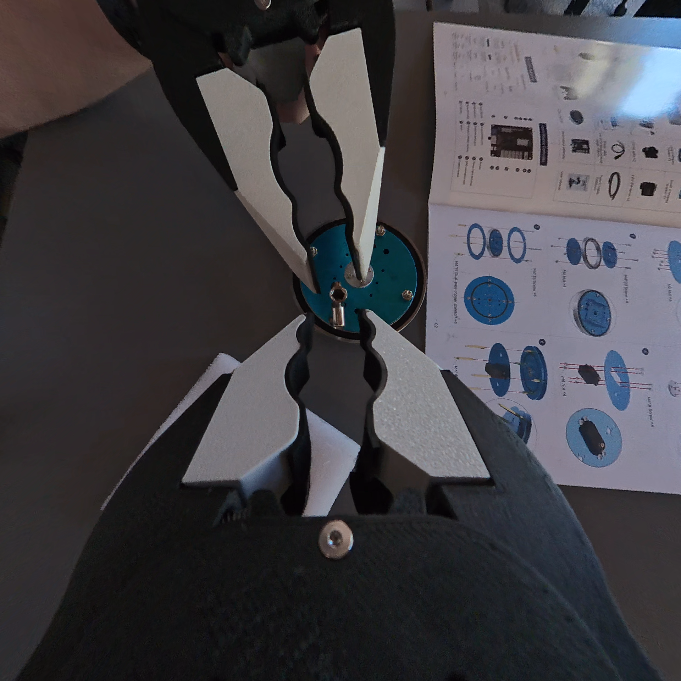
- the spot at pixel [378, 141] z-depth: 5.1 in.
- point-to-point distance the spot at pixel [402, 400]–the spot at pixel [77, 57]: 13.1 in.
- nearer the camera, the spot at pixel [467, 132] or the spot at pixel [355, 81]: The spot at pixel [355, 81].
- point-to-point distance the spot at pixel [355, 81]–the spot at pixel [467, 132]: 6.6 in.
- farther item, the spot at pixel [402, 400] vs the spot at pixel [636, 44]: The spot at pixel [636, 44].
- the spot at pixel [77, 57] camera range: 8.2 in.
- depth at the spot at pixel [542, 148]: 9.3 in.
